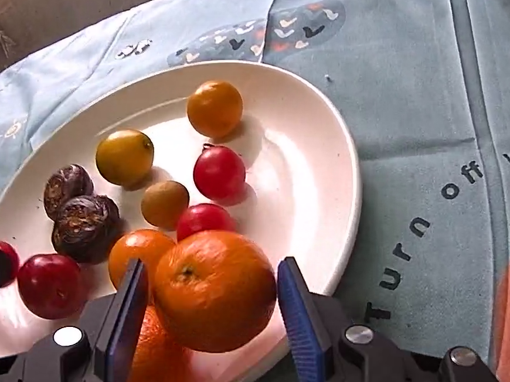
<question>Suppose the photo is turned upside down. Does the yellow fruit at <127, 152> end up nearer the bottom than the large orange at <215, 284>?</question>
<answer>yes</answer>
<question>Which side of the yellow fruit at <127, 152>, left or right in the camera view, faces away from the large orange at <215, 284>?</question>
<answer>left</answer>
<question>If a lamp at the camera lit two equally pale objects, which would get less light, the yellow fruit at <127, 152> or the large orange at <215, 284>?</question>
<answer>the yellow fruit</answer>
<question>Starting your eye at the large orange at <215, 284> in the image and moving it to the yellow fruit at <127, 152>, does your gaze move right or left?</question>
<answer>left</answer>
